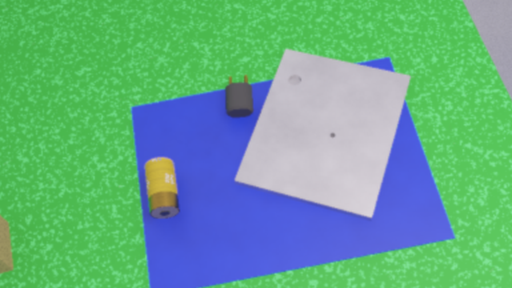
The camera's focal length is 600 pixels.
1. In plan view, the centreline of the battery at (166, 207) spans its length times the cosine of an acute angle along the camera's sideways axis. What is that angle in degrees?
80
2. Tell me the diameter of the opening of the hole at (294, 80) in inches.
0.6
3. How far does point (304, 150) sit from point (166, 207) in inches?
6.7
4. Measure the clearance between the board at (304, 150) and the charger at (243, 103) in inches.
0.3
